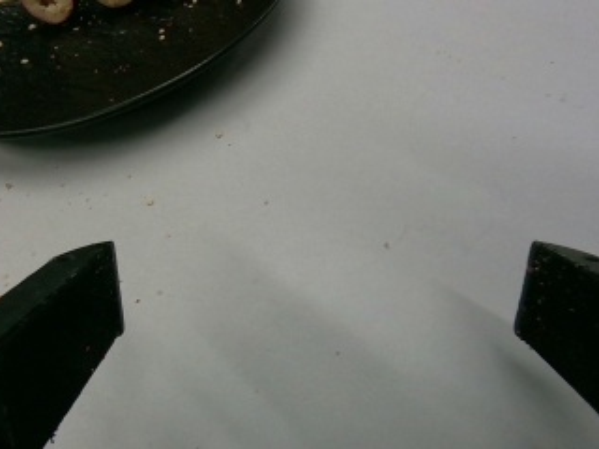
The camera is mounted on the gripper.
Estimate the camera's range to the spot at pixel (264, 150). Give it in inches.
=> 6.2 in
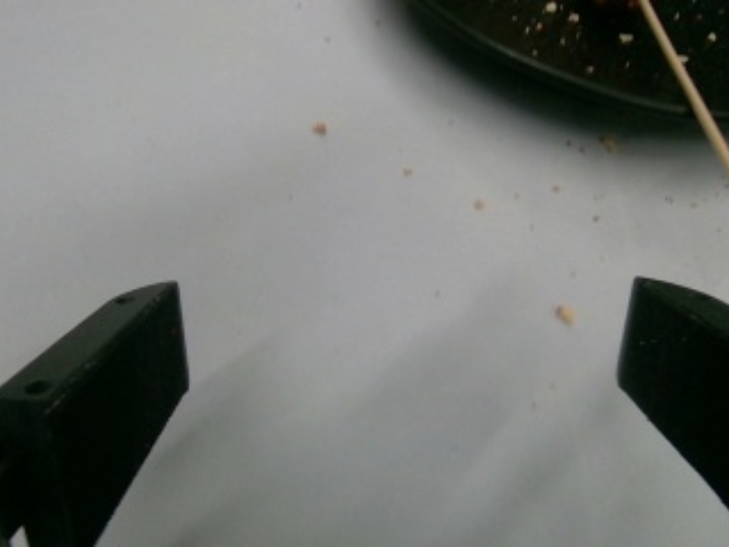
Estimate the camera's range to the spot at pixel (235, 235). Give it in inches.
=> 5.4 in
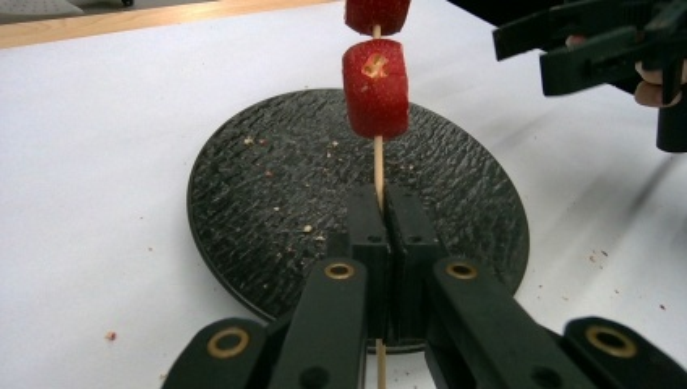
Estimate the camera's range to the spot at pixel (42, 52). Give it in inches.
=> 11.9 in
